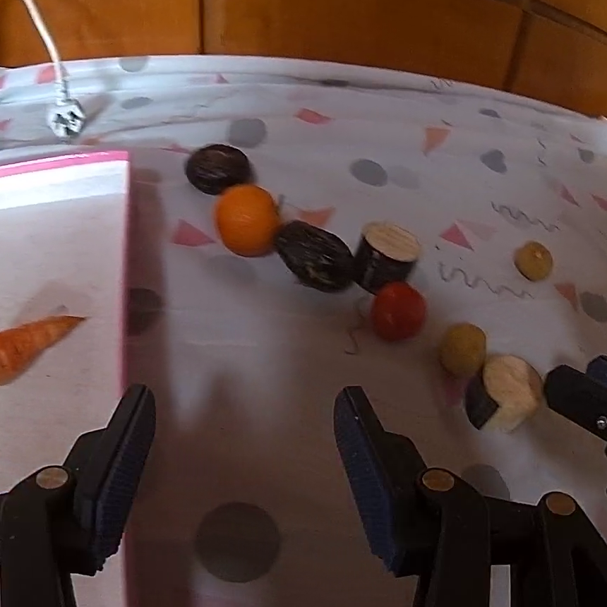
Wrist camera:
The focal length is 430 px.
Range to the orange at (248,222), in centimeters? 22.6 cm
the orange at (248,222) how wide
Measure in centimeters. 3.5 cm
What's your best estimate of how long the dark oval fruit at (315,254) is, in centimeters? 4.3 cm
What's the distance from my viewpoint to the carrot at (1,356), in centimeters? 16.4 cm
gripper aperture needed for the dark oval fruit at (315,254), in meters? 0.029 m
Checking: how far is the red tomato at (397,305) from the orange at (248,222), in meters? 0.087 m
